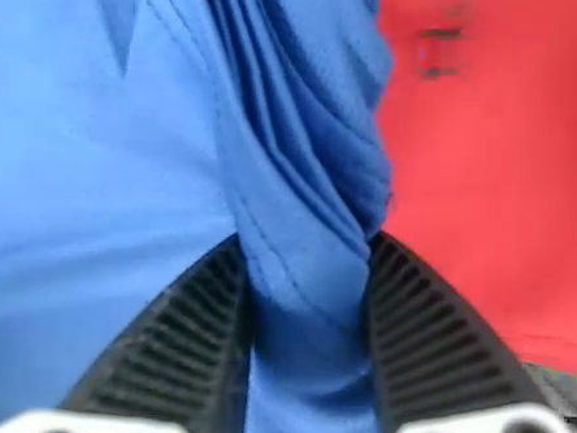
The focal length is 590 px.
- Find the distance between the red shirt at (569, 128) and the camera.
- Roughly 18.9 cm.
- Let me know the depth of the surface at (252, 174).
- I'd estimate 11.5 cm.
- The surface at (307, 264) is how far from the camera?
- It's about 11.8 cm away.
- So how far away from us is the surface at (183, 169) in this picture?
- I'd say 16.2 cm.
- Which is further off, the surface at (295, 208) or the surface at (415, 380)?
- The surface at (295, 208).
